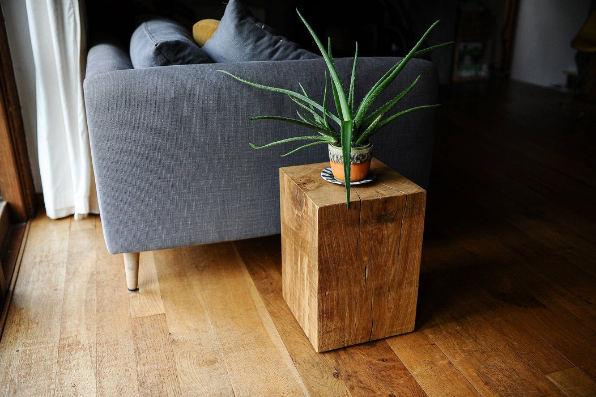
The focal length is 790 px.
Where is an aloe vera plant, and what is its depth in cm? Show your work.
Location: (345, 106)
Opposite edges: (250, 144), (450, 42)
Size in the image = sqrt((450 - 250)^2 + (144 - 42)^2) = 225 px
Real size: about 61.4 cm
Depth = focal length * real size / size in the image = 790 * 61.4 / 225 = 215.6 cm
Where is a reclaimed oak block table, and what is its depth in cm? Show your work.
Location: (351, 253)
Opposite edges: (328, 162), (358, 341)
Size in the image = sqrt((358 - 328)^2 + (341 - 162)^2) = 181 px
Real size: about 50.5 cm
Depth = focal length * real size / size in the image = 790 * 50.5 / 181 = 220.4 cm
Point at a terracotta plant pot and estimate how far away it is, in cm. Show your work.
Location: (354, 162)
Opposite edges: (330, 162), (370, 162)
Size in the image = 370 - 330 = 40 px
Real size: about 11.1 cm
Depth = focal length * real size / size in the image = 790 * 11.1 / 40 = 219.2 cm
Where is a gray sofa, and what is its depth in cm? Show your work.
Location: (210, 151)
Opposite edges: (93, 165), (434, 101)
Size in the image = sqrt((434 - 93)^2 + (165 - 101)^2) = 347 px
Real size: about 104.0 cm
Depth = focal length * real size / size in the image = 790 * 104.0 / 347 = 236.8 cm
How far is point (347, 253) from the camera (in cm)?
214.7
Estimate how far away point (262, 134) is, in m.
2.389
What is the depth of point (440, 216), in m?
3.076
